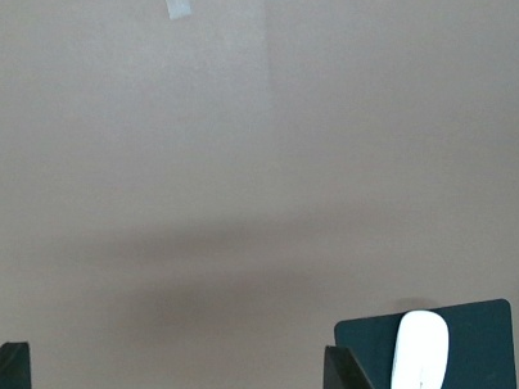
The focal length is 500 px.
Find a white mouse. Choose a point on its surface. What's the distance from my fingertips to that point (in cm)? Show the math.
Where the fingertips would meet: pixel (178, 356), depth ≈ 16.4 cm
White mouse: pixel (420, 352), depth ≈ 56.0 cm
Ahead = object depth − fingertip depth = 56.0 − 16.4 = 39.6 cm
Right of the fingertips ≈ 25.0 cm
Down from the fingertips ≈ 14.6 cm
Straight-line distance = √(ahead² + right² + down²) = √(39.6² + 25.0² + 14.6²) = 49.1 cm
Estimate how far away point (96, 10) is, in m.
0.540
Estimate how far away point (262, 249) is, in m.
0.568
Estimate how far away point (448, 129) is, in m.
0.551
